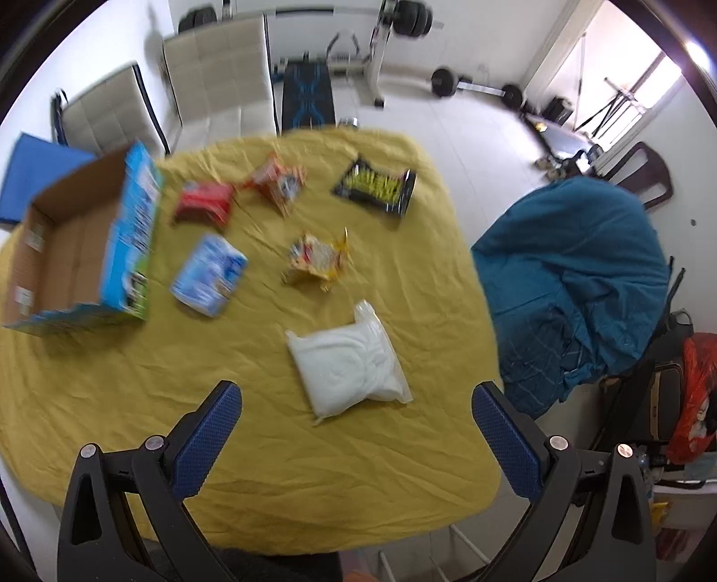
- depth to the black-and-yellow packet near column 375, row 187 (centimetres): 37.9
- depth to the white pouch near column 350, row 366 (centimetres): 28.1
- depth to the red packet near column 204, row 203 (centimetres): 34.2
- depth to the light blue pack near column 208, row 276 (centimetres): 32.1
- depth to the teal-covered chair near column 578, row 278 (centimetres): 57.8
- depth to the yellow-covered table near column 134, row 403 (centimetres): 27.4
